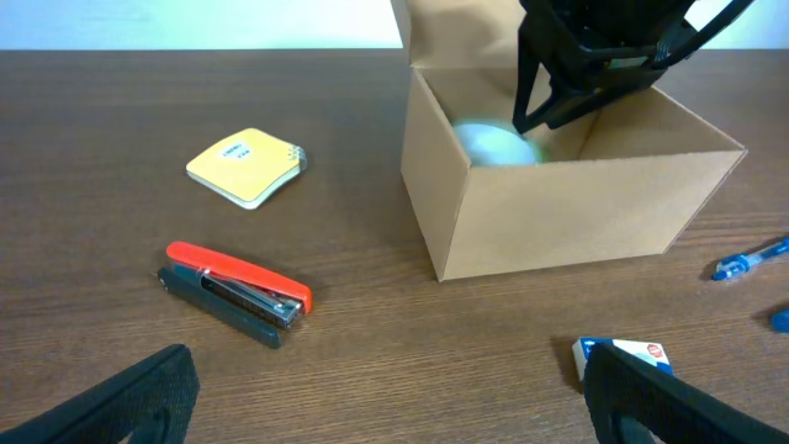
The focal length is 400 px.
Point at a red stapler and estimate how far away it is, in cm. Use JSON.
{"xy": [250, 296], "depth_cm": 24.8}
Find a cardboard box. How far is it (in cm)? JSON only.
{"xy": [600, 205], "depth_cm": 25.8}
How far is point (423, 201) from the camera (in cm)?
31.0
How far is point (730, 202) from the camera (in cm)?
38.3
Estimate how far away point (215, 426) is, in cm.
20.9
